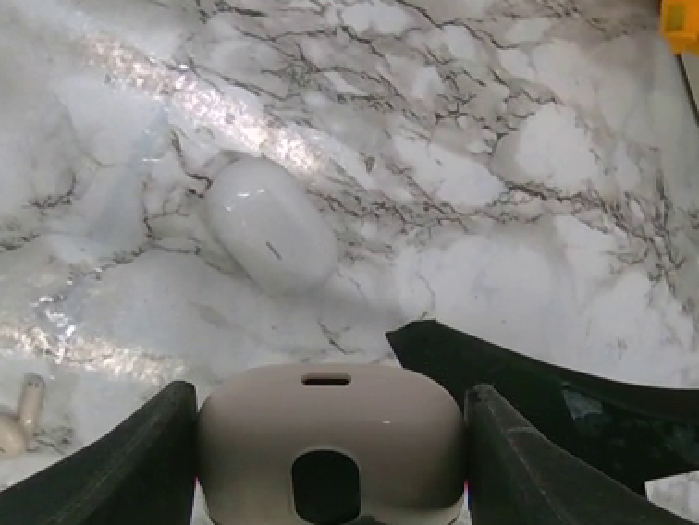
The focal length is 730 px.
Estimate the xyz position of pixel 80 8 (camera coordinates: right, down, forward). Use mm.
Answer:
(-94, -89, 260)

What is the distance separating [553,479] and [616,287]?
39.3cm

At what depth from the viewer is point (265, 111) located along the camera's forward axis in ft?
1.004

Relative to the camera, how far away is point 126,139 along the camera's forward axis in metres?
0.280

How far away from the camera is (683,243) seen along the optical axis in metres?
0.484

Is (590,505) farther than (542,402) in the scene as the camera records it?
No

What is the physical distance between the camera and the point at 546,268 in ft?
1.375

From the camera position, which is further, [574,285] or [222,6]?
[574,285]

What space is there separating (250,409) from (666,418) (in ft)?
0.434

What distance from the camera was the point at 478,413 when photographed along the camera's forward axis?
12.6 centimetres

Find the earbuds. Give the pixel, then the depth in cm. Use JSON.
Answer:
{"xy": [6, 426], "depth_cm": 28.1}

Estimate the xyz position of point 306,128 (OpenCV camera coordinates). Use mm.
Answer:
(-19, -57, 318)

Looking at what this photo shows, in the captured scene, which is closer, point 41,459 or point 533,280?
point 41,459

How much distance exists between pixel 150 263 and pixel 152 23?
0.302 feet

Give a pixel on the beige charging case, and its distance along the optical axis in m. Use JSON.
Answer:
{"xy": [330, 459], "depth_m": 0.129}

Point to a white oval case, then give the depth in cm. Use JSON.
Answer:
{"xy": [269, 222], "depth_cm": 29.4}

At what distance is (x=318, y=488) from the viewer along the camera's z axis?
0.428ft

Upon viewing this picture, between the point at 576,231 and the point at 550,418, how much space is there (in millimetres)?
236

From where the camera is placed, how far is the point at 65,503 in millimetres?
84

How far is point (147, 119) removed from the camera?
28.2 centimetres
